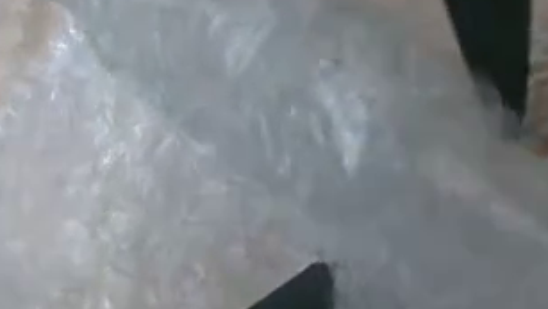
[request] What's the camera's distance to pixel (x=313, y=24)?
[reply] ~14.2 cm
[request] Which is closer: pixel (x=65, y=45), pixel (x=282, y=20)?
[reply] Pixel (x=282, y=20)
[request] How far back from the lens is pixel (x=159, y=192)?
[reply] ~15.5 cm
